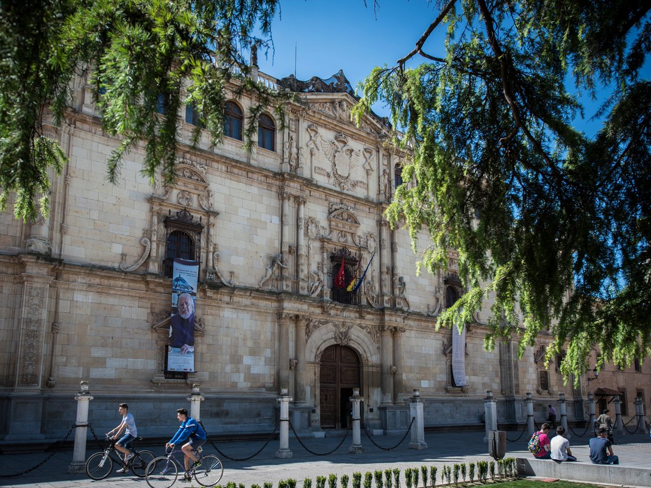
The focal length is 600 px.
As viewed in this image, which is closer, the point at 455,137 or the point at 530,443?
the point at 455,137

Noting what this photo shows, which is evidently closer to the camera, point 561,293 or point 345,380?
point 561,293

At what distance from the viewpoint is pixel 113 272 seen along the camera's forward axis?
18.8 metres

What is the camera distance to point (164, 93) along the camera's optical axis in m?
5.36

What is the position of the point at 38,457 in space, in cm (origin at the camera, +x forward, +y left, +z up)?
(1511, 719, -535)

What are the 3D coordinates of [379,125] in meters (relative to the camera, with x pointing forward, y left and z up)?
(28.56, -2.54, 5.61)

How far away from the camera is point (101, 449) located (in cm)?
1716

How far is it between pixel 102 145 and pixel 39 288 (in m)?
5.26

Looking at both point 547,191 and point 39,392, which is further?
point 39,392

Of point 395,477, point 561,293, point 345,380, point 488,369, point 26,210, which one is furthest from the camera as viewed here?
point 488,369

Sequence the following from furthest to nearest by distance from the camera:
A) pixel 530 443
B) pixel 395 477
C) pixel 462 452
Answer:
pixel 462 452 → pixel 530 443 → pixel 395 477

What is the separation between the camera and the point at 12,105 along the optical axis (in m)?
4.54

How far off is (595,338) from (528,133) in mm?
3014

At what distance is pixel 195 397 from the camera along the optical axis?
51.5 feet

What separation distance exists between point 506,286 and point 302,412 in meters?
14.9

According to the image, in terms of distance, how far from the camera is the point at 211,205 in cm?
2184

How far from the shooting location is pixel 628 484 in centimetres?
1198

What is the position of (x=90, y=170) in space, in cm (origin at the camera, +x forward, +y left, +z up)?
(1923, 750, 235)

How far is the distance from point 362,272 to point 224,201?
281 inches

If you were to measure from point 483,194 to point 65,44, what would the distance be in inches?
240

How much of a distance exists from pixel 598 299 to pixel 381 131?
2104 cm

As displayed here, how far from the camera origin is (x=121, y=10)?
17.0 feet

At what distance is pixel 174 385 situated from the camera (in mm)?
19503
